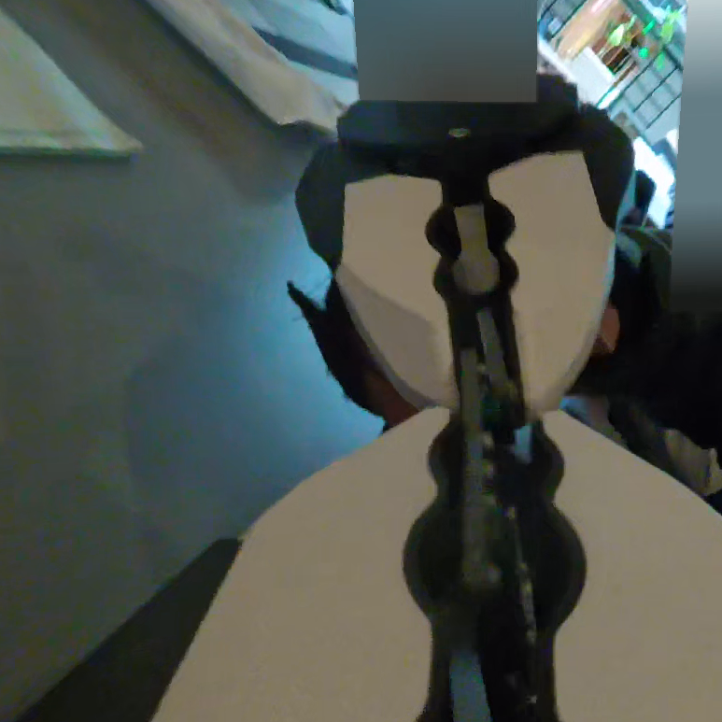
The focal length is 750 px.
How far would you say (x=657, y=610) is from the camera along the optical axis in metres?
0.076

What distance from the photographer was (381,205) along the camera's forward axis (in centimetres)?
20.4

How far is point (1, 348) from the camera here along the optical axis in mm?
279

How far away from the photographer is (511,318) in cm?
15.5

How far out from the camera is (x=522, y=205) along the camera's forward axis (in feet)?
0.621
